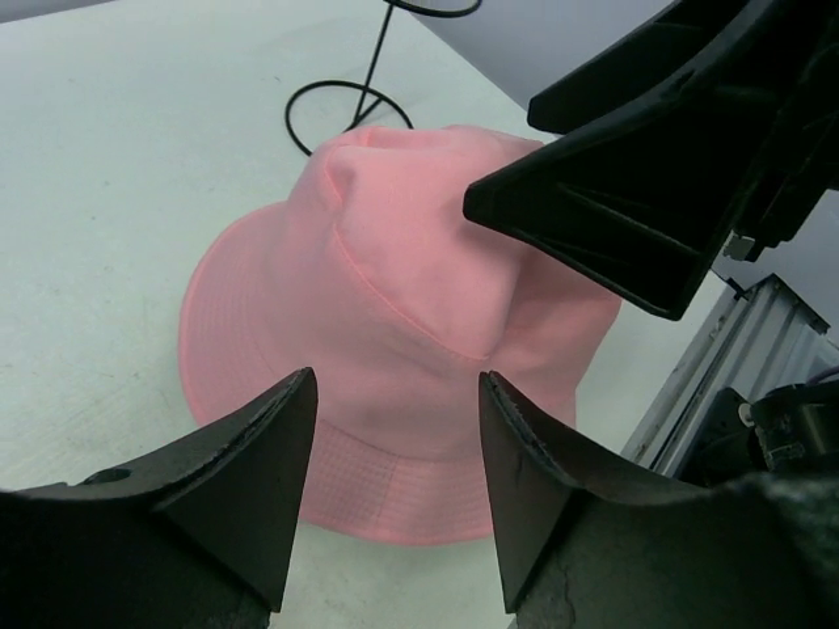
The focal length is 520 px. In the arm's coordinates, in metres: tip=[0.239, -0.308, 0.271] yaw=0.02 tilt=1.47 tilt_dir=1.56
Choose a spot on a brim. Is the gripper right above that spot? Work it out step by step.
Brim: pixel (380, 485)
Going straight down, the gripper lands at: (326, 494)
Offset right in the image ≈ 0.026 m
Offset up in the image ≈ 0.004 m
Image right, in the arm's axes = (cos(yaw), sin(yaw)) = (cos(0.02), sin(0.02)) = (1.000, 0.020)
Image up, in the arm's axes = (-sin(yaw), cos(yaw)) = (-0.020, 1.000)
Move = offset right * image right + offset up * image up = 0.026 * (1.000, 0.020) + 0.004 * (-0.020, 1.000) = (0.026, 0.005) m
New position = tip + move = (0.239, -0.308) + (0.026, 0.005) = (0.265, -0.303) m
Distance to move = sqrt(0.026^2 + 0.005^2) = 0.026 m
Lined up (within 0.02 m)? 0.026 >= 0.02, so no
